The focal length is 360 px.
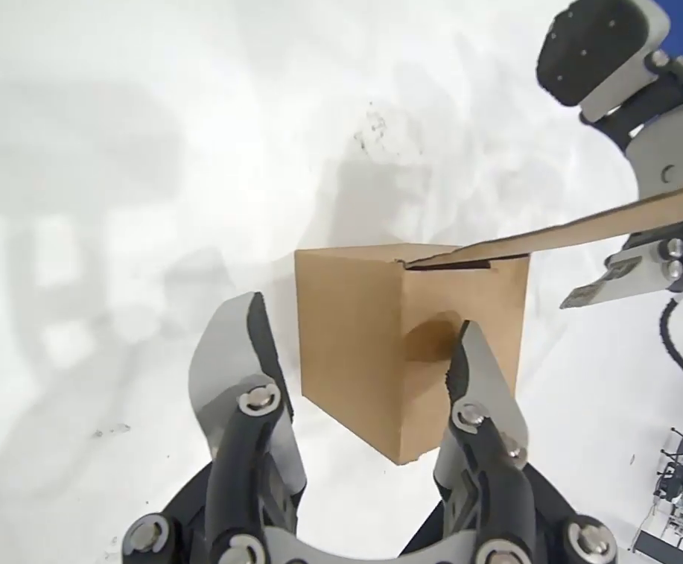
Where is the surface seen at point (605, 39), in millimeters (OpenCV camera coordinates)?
(119, -111, 159)

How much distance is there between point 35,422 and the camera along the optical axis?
0.131m

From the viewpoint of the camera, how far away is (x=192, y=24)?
0.151 metres

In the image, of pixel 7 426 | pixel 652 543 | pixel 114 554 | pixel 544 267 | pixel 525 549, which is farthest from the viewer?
pixel 652 543

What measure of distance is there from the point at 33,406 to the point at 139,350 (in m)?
0.041

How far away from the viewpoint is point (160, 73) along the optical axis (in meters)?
0.147

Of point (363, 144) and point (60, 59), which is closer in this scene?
point (60, 59)

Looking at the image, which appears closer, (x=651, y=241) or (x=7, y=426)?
(x=7, y=426)

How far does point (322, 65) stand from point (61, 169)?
12.2 centimetres

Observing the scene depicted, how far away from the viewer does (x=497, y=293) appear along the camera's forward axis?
149 mm

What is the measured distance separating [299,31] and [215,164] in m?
0.074

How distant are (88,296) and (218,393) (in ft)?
0.266

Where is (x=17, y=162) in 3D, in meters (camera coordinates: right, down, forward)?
(-0.108, -0.040, 0.125)

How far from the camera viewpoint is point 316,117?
18.4 cm

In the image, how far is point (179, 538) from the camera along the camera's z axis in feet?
0.211

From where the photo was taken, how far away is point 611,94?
0.173 meters

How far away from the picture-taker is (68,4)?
0.128 meters

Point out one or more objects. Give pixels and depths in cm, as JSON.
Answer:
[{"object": "carton", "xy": [349, 316], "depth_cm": 15.0}]
